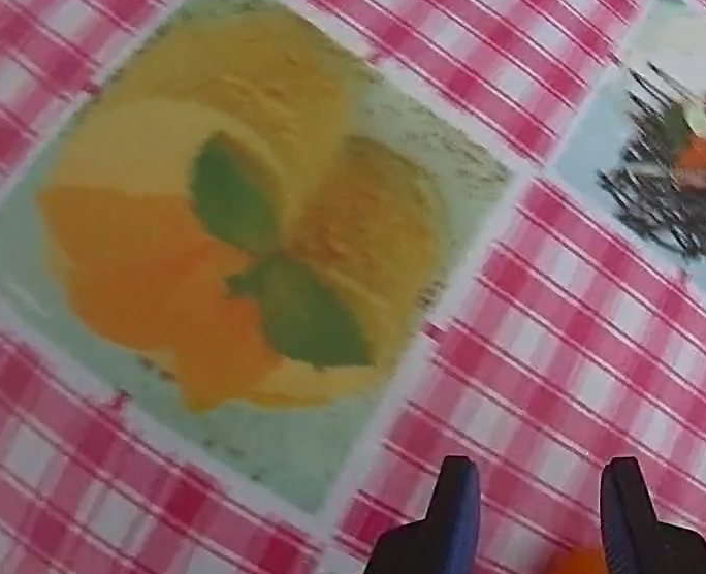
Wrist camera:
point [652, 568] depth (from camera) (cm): 7.4
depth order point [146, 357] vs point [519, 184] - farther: point [519, 184]
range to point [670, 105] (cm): 20.3
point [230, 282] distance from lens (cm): 15.6
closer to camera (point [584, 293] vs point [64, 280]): point [64, 280]
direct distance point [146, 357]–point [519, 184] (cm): 11.4
